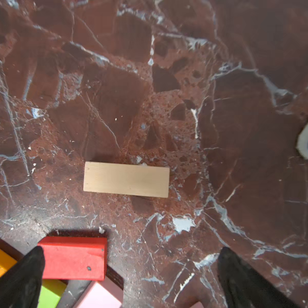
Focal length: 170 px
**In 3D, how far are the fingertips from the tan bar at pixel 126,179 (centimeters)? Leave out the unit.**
7

